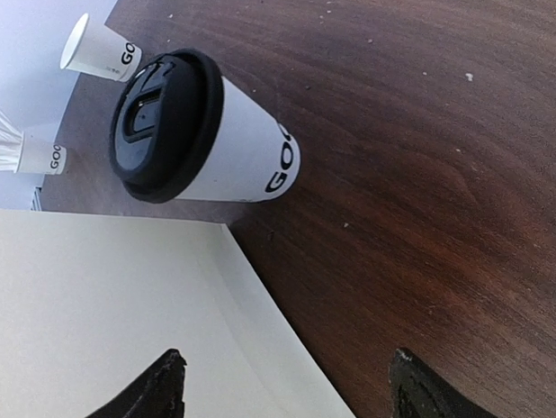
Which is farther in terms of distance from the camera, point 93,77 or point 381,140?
point 93,77

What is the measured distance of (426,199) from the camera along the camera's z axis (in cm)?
17.8

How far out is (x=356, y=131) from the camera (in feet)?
0.684

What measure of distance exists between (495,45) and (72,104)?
0.776 metres

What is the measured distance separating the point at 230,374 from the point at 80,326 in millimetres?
89

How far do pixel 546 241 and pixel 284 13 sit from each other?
0.952 ft

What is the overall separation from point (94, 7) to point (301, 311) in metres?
0.818

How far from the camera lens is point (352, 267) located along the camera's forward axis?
7.90 inches

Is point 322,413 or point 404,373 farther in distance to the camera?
point 322,413

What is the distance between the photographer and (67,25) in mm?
534

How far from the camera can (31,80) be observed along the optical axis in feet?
1.772

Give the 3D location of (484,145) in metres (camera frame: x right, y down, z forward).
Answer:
(0.130, -0.040, 0.159)

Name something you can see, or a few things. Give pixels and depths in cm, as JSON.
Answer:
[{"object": "straw-filled cup", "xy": [40, 155], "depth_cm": 49.2}, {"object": "open white cup", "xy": [99, 48], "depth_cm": 33.9}]

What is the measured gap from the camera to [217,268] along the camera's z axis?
22.6cm

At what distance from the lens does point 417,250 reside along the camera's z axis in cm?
17.8

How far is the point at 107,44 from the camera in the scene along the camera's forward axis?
347 mm

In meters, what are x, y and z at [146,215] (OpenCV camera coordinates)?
(-0.155, 0.008, 0.337)

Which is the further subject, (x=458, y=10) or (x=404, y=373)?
(x=458, y=10)
